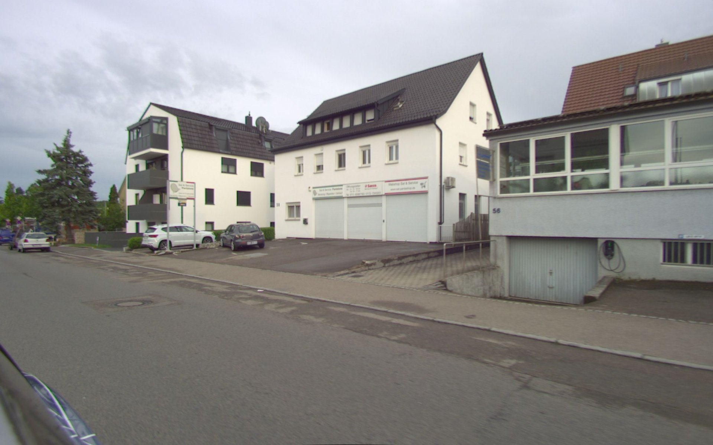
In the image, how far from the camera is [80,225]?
40810 millimetres

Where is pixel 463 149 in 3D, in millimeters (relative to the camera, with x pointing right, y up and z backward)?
(7039, 4402, -23248)

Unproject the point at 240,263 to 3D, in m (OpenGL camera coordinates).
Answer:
(-4.71, -1.76, -15.86)

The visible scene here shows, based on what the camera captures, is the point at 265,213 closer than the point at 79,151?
Yes

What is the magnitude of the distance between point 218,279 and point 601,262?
11.6m

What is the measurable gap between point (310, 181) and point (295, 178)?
1.64 metres

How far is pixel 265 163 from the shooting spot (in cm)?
3616

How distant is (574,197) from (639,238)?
193 cm

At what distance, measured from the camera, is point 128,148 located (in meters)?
34.0

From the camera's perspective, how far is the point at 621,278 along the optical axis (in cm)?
1050

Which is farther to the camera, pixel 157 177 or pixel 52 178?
pixel 52 178

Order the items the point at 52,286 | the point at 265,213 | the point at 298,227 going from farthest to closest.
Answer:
the point at 265,213, the point at 298,227, the point at 52,286

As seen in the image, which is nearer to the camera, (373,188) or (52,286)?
(52,286)

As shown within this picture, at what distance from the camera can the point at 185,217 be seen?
3022 centimetres

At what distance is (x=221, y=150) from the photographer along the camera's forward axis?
33329 millimetres

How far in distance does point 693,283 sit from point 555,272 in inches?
128

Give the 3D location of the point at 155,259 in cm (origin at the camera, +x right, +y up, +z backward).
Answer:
(-1020, -192, -1934)

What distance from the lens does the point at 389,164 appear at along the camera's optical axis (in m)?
22.4

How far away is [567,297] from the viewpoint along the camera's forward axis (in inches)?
460

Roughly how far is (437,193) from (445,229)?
6.69 feet

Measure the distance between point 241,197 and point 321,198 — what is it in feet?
38.2

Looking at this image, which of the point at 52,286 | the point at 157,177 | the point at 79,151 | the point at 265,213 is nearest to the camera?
the point at 52,286

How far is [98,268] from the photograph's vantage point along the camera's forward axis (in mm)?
15925
